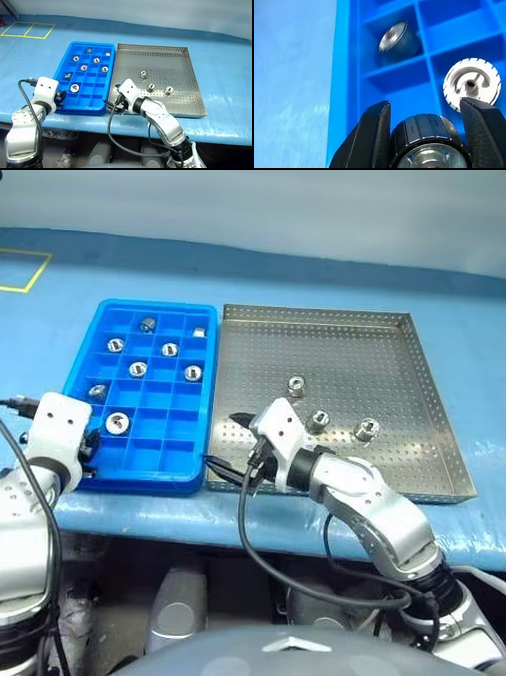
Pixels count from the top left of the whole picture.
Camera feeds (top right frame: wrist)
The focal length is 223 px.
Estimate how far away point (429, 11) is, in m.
0.19
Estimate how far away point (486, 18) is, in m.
0.19
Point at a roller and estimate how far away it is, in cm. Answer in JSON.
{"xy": [431, 167], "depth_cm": 8.5}
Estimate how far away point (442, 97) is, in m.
0.16
